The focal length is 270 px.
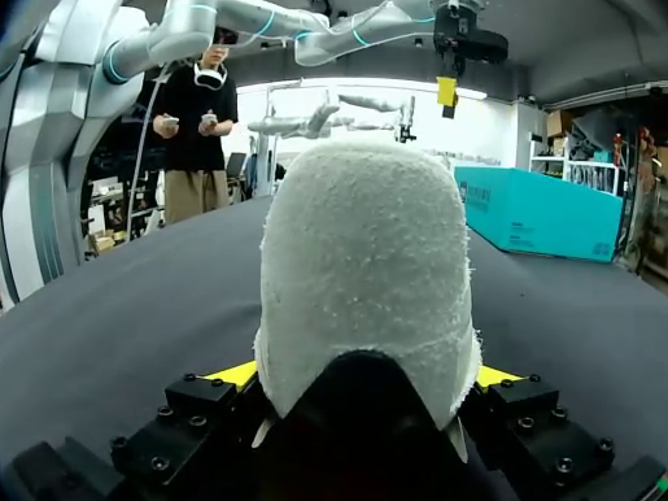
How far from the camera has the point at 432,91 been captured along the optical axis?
3.929 meters

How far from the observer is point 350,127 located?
2.430 m

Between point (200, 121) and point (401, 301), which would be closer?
point (401, 301)

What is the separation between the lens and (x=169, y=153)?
109.0cm

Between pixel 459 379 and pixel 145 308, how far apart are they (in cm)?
24.9

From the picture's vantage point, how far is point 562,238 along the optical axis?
1.176ft

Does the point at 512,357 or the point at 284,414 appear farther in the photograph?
the point at 512,357

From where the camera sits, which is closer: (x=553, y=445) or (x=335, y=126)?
(x=553, y=445)

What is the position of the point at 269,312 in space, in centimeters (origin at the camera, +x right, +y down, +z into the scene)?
(-1.9, 1.7, 7.5)

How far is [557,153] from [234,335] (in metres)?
4.864

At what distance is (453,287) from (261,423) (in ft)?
0.271

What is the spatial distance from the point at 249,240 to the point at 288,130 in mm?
1709

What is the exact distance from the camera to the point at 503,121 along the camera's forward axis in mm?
3754

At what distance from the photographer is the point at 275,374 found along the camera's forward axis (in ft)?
0.239

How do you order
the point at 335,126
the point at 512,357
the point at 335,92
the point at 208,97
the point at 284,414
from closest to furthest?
the point at 284,414
the point at 512,357
the point at 208,97
the point at 335,92
the point at 335,126

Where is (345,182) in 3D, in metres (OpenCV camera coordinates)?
(0.003, -0.017, 0.068)

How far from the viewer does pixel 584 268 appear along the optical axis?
31.4cm

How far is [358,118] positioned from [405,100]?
873 mm

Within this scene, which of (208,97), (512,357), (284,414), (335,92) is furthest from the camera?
(335,92)

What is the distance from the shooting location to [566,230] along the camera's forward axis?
35.3cm

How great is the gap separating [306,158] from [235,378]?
7.8 centimetres

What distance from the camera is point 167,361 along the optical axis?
0.143 meters

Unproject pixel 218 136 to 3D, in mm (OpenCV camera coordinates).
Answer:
(-607, -585, 1239)
